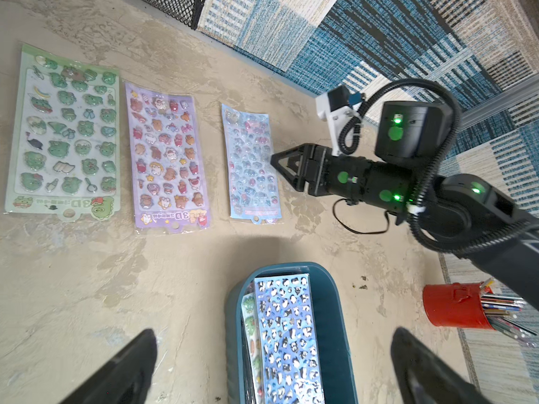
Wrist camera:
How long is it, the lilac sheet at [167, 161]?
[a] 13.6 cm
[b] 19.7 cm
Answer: [b] 19.7 cm
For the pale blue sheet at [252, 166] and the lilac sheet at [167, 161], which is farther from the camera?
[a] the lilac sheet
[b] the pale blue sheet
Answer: [b] the pale blue sheet
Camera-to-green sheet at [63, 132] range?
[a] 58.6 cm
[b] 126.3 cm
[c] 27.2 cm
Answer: [c] 27.2 cm
